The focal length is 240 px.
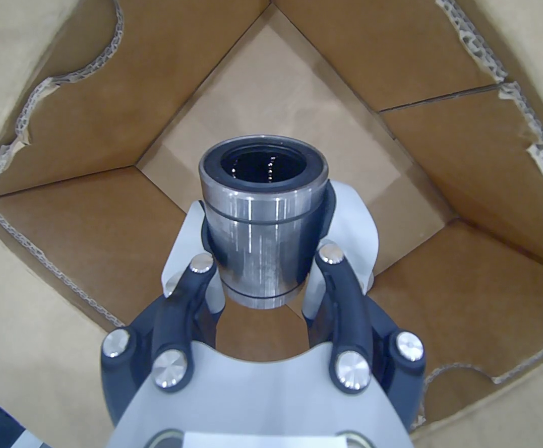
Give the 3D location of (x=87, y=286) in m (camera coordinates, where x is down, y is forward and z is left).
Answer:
(0.038, 0.143, 0.111)

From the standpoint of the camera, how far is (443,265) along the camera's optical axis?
23.2cm

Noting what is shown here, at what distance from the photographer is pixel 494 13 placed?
0.07 m

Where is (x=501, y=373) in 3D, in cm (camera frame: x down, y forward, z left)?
(9.7, 14.6, -14.7)

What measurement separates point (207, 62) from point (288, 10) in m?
0.08

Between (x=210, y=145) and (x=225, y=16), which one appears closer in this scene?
(x=225, y=16)

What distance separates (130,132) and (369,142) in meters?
0.23

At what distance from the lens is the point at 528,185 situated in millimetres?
115

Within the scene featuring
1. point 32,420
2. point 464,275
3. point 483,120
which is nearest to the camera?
point 483,120

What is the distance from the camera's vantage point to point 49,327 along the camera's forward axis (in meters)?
0.14

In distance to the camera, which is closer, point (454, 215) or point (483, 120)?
point (483, 120)

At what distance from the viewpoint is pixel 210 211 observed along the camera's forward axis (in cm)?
9.4

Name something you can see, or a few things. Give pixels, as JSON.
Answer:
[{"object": "steel cylinder", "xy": [259, 183]}]

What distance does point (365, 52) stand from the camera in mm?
149

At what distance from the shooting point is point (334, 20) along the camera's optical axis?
0.484 feet

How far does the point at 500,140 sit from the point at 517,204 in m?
0.05

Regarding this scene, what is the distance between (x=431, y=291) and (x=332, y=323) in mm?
200

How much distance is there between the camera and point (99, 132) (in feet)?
0.53
